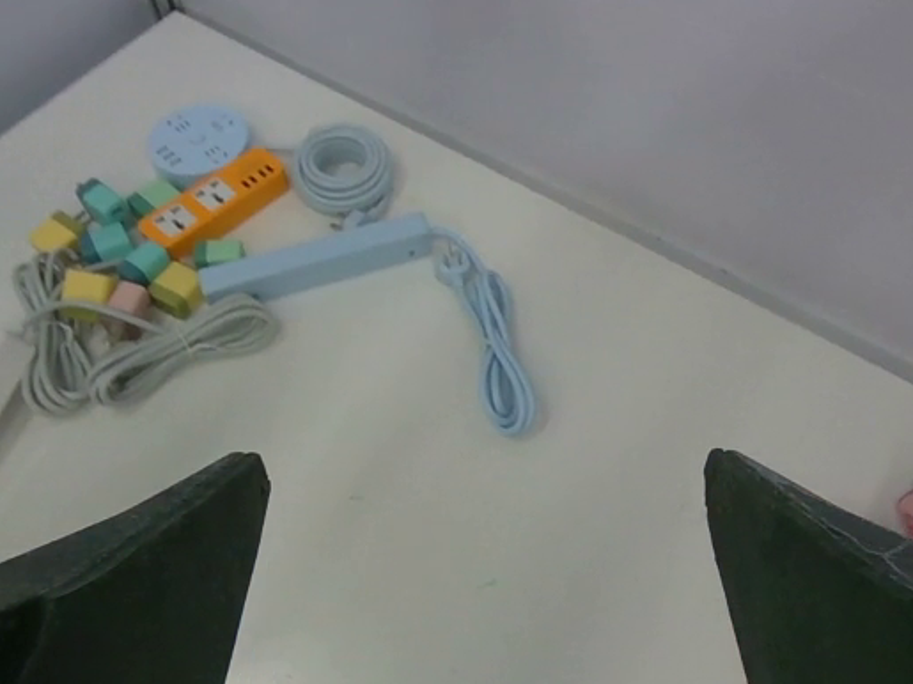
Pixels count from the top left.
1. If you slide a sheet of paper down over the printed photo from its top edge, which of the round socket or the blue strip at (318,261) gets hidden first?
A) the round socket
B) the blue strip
A)
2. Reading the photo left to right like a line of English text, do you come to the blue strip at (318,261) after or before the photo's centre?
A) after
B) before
B)
